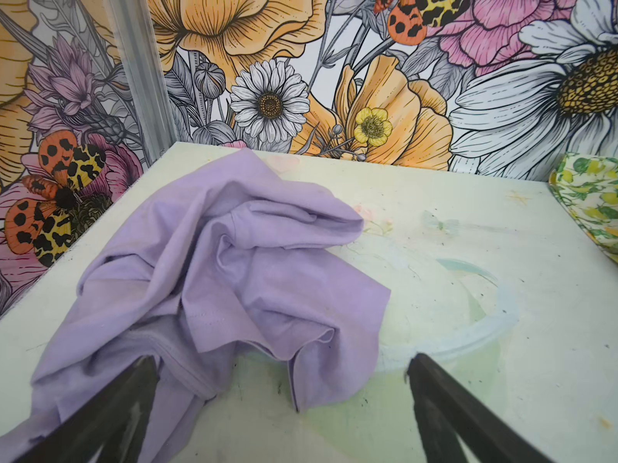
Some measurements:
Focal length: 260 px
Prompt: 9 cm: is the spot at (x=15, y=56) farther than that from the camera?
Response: Yes

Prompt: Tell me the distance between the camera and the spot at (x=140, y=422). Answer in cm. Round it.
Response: That's 8 cm.

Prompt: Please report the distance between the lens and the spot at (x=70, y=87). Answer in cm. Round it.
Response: The spot at (x=70, y=87) sits about 27 cm away.

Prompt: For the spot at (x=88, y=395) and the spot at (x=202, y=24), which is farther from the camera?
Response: The spot at (x=202, y=24), it's more distant.

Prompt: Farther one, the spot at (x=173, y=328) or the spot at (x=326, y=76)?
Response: The spot at (x=326, y=76) is deeper.

